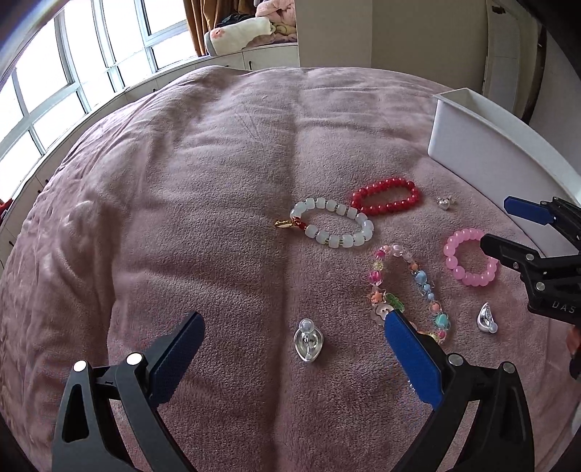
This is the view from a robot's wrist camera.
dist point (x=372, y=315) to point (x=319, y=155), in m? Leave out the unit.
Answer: 0.183
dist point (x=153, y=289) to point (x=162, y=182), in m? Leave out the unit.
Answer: 0.122
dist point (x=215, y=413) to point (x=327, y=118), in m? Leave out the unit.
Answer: 0.368
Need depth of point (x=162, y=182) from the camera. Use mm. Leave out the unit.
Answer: 205
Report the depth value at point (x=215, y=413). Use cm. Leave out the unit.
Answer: 10.7
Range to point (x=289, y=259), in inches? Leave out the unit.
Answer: 6.7
